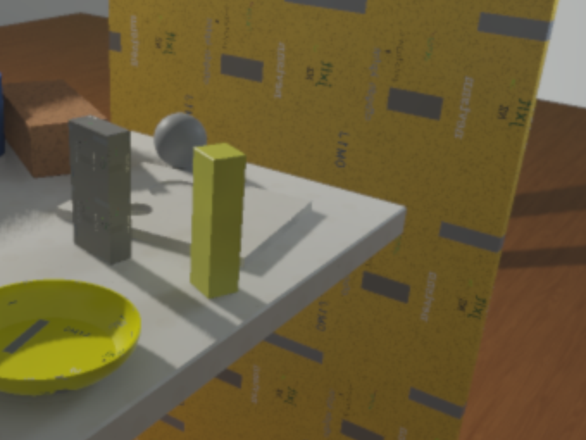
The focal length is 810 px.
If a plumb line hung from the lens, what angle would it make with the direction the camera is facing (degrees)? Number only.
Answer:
67
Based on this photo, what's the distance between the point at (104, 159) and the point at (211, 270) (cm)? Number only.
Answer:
11.9
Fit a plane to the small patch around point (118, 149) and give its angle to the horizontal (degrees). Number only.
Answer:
90
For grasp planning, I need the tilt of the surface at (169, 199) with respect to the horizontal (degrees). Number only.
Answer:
4
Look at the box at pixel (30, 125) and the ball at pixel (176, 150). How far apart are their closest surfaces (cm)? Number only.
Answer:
4.8
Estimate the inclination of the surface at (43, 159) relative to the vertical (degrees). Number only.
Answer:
0
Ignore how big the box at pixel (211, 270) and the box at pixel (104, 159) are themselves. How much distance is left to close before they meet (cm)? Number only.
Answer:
6.4
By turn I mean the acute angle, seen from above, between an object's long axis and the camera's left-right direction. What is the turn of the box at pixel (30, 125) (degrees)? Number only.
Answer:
60
